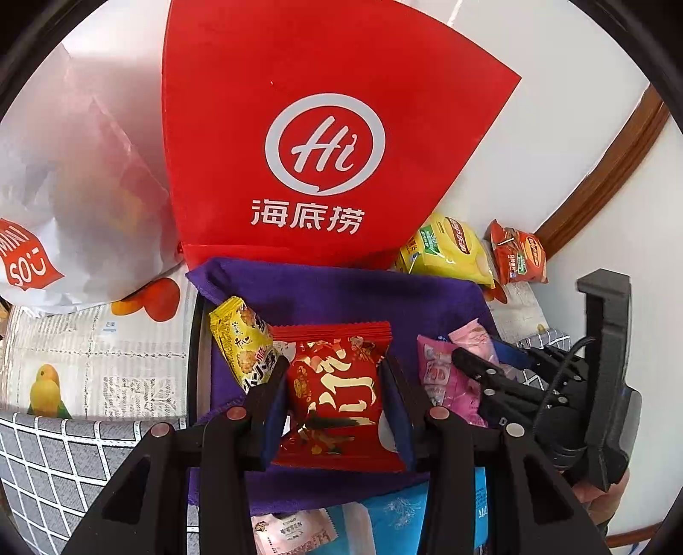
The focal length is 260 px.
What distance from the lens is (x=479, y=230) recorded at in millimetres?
453

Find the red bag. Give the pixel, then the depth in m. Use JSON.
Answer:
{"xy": [325, 128], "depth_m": 0.146}

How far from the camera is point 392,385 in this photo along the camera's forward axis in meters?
0.092

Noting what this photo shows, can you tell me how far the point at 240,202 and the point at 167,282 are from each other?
12.8 centimetres

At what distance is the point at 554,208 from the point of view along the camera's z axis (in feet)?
1.362

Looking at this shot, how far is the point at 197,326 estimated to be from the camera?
0.199 m

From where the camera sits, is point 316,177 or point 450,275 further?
point 450,275

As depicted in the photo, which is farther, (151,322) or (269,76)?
(151,322)

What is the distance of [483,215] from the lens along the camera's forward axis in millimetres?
417

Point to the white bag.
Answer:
(77, 179)

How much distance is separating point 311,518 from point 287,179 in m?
0.260

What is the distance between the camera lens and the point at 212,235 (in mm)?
207

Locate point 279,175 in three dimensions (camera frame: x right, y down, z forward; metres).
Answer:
(-0.042, -0.088, 0.173)

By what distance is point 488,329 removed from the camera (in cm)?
30.3

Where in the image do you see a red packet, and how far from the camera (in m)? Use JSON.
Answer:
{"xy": [340, 397], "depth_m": 0.093}

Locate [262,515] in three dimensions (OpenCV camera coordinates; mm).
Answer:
(-53, 157, 134)

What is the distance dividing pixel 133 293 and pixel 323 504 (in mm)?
261

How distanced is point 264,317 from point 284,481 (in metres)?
0.149

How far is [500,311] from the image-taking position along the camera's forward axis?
1.210 ft

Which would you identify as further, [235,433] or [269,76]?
[269,76]
